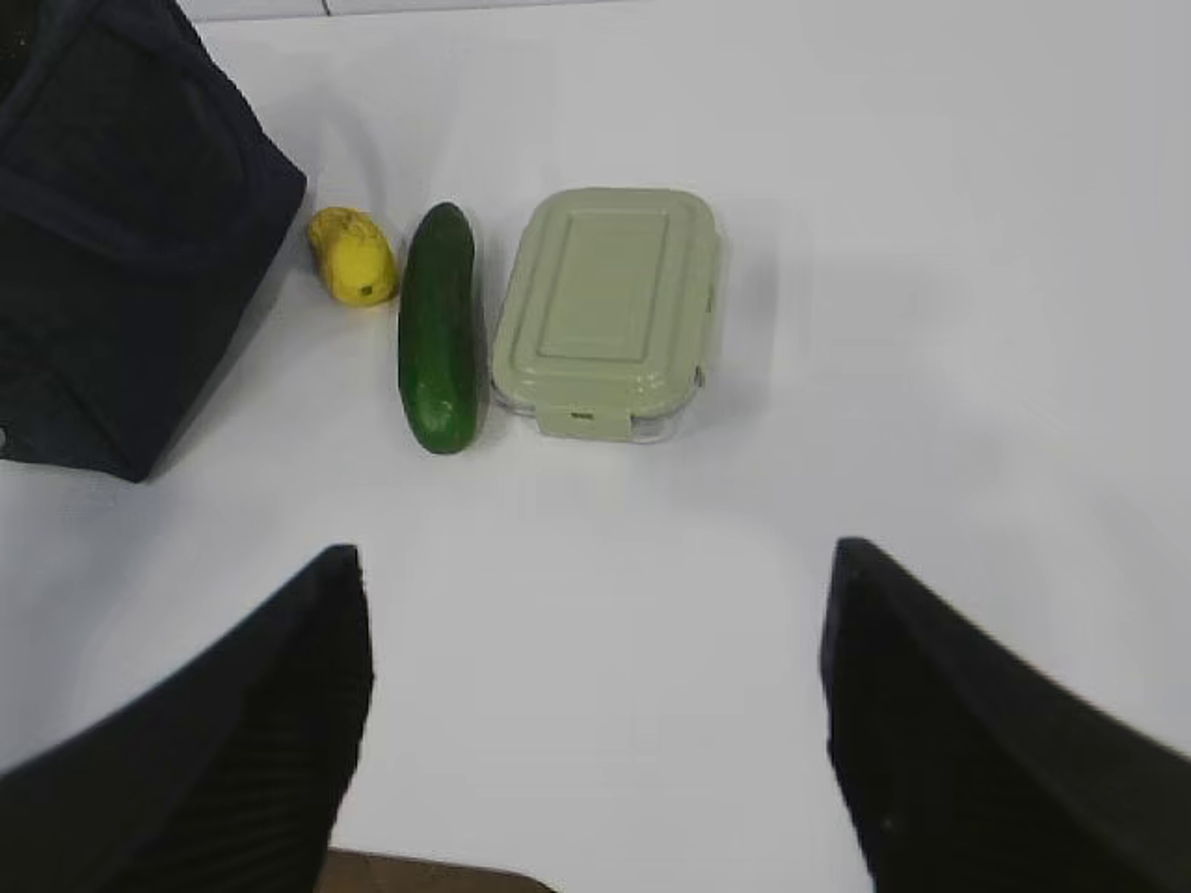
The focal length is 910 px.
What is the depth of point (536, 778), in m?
0.390
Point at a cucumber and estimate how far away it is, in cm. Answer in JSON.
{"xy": [441, 326], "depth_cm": 47.3}
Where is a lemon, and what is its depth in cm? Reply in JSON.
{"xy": [356, 253], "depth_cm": 51.1}
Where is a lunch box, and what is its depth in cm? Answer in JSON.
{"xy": [609, 307], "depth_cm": 43.9}
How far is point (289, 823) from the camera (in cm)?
9.2
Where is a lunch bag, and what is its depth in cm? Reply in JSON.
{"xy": [121, 244], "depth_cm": 42.9}
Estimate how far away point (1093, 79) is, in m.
0.556
